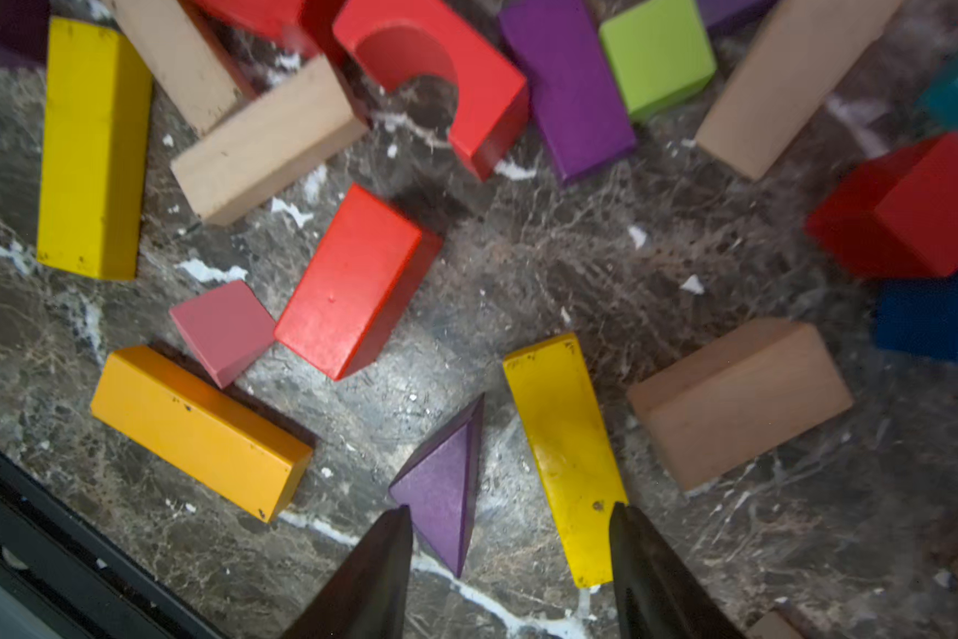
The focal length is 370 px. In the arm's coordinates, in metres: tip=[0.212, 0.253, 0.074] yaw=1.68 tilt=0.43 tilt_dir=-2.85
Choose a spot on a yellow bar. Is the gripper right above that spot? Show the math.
Yellow bar: at (564, 449)
Spot straight below the gripper: (519, 441)
Error right in the picture ~ 0.018 m
Error up in the picture ~ 0.003 m
Picture right, in the arm's axes = (cos(yaw), sin(yaw)) = (cos(1.68), sin(1.68)) = (-0.109, 0.994)
Picture up, in the arm's axes = (-sin(yaw), cos(yaw)) = (-0.994, -0.109)
Move = error right * picture right + error up * picture up = 0.018 * (-0.109, 0.994) + 0.003 * (-0.994, -0.109) = (-0.005, 0.018) m
Goal = tip + move = (0.212, 0.253) + (-0.005, 0.018) = (0.207, 0.271) m
Length of the move = sqrt((-0.005)**2 + 0.018**2) = 0.019 m
Lined up (within 0.02 m)? 0.019 < 0.02, so yes
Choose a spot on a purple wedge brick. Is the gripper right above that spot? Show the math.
Purple wedge brick: at (445, 483)
Spot straight below the gripper: (519, 441)
Error right in the picture ~ -0.025 m
Error up in the picture ~ -0.004 m
Picture right, in the arm's axes = (cos(yaw), sin(yaw)) = (cos(1.68), sin(1.68)) = (-0.109, 0.994)
Picture up, in the arm's axes = (-sin(yaw), cos(yaw)) = (-0.994, -0.109)
Move = error right * picture right + error up * picture up = -0.025 * (-0.109, 0.994) + (-0.004) * (-0.994, -0.109) = (0.007, -0.024) m
Goal = tip + move = (0.212, 0.253) + (0.007, -0.024) = (0.219, 0.229) m
Length of the move = sqrt(0.007**2 + (-0.024)**2) = 0.025 m
Lined up (within 0.02 m)? 0.025 >= 0.02, so no
